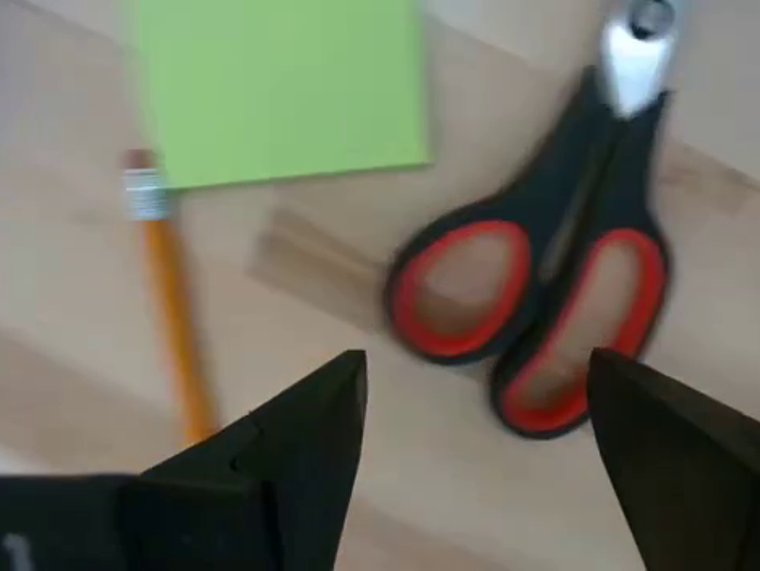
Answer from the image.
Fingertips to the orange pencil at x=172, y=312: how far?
Right now, the orange pencil at x=172, y=312 is 0.101 metres from the gripper tips.

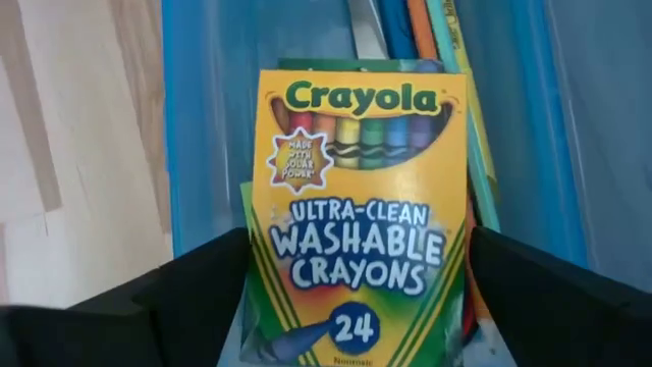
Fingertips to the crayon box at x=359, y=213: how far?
Right now, the crayon box at x=359, y=213 is 0.010 metres from the gripper tips.

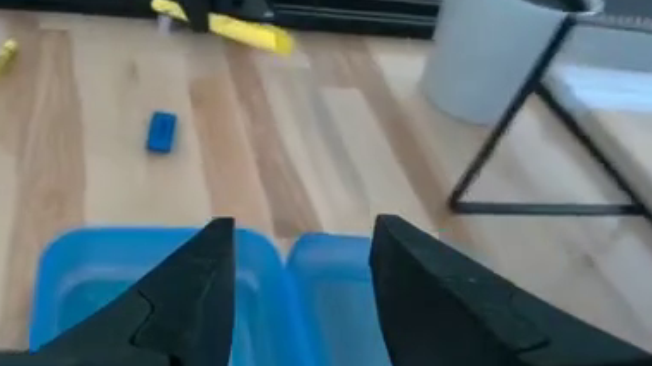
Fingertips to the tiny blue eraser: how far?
Right now, the tiny blue eraser is 0.350 metres from the gripper tips.

